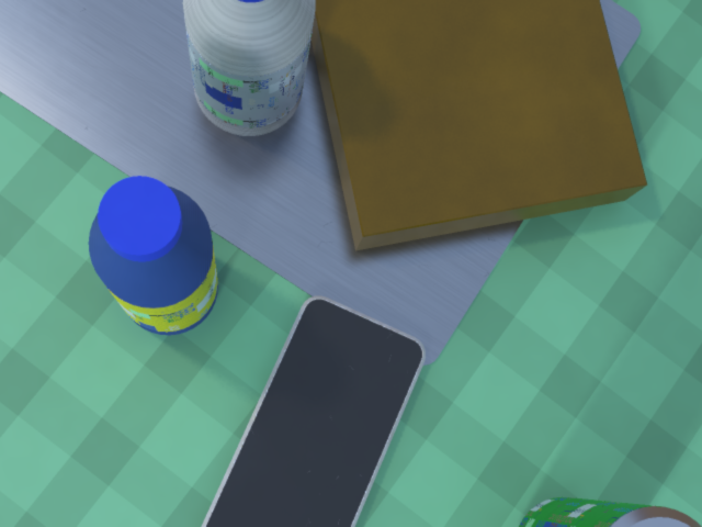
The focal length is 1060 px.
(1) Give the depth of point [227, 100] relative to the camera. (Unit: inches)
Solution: Around 20.3 inches.
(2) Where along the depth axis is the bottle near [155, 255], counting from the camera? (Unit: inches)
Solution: 15.6 inches.
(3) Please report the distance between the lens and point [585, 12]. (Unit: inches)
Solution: Its depth is about 22.1 inches.
